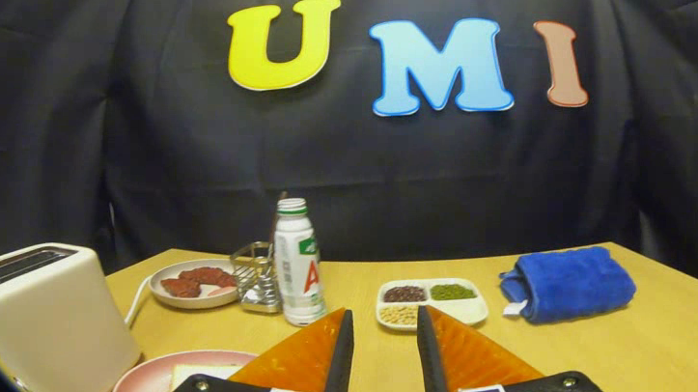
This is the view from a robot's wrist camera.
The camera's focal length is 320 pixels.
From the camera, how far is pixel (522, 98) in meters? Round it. That's 0.65 metres.
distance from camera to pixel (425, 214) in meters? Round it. I'd estimate 0.72 metres.
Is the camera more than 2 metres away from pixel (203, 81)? No
